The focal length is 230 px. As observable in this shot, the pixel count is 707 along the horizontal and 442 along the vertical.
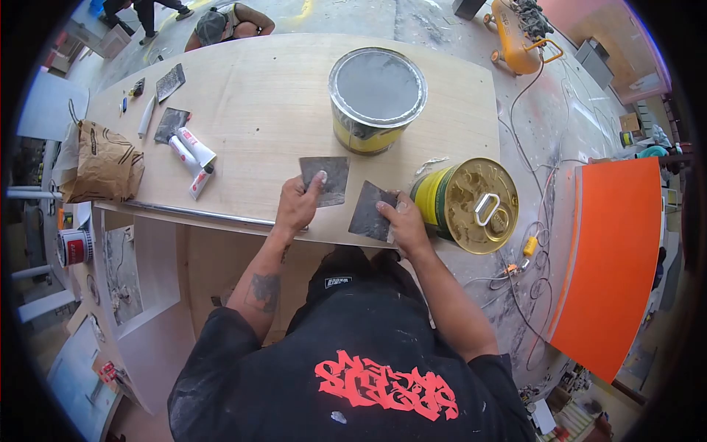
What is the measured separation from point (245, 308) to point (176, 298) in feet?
4.589

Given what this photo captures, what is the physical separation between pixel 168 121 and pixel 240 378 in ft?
2.356

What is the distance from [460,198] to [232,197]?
1.657 feet

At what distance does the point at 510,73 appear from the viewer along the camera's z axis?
1.369 metres

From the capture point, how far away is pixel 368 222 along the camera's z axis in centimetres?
45.7

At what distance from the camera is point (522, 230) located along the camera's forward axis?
1508 millimetres

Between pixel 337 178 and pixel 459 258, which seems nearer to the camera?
pixel 337 178

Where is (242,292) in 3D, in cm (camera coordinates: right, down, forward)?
(-19.0, 12.5, 33.3)

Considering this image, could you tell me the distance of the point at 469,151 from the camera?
53.9cm

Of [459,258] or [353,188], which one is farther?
[459,258]

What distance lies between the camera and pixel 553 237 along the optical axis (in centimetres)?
154.6

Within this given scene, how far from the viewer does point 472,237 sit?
1.121 feet

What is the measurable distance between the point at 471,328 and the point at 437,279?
0.352ft

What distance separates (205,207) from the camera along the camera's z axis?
0.500 m

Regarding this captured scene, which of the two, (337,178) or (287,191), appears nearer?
(287,191)

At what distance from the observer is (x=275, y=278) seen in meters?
0.362

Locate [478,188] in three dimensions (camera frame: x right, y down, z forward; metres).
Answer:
(0.208, -0.050, 0.339)

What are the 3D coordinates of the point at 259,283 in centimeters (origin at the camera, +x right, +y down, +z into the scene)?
(-16.0, 10.9, 34.3)

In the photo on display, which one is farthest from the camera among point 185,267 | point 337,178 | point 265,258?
point 185,267

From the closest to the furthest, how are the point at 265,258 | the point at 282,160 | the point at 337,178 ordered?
the point at 265,258 → the point at 337,178 → the point at 282,160

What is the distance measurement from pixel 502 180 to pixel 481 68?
46.7 centimetres

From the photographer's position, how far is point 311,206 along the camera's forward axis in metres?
0.388

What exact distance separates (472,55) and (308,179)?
1944 millimetres
